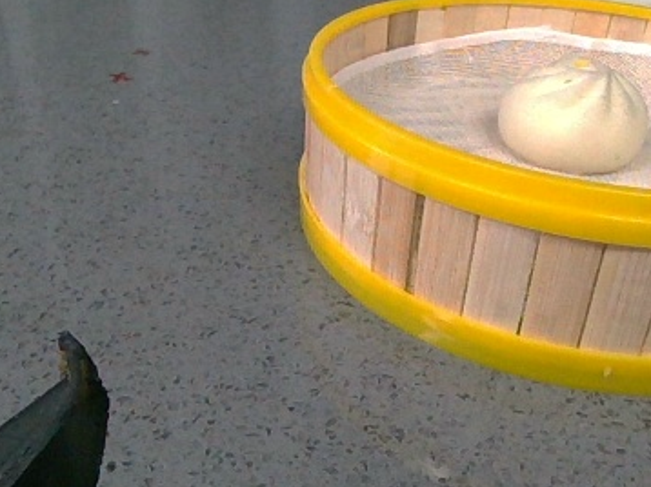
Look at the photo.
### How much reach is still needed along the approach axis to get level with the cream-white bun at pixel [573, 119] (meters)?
0.178 meters

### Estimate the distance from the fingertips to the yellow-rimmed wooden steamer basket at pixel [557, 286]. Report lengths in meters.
0.114 meters

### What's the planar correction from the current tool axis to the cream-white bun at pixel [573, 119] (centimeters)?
7.9 centimeters right, 2.6 centimeters down

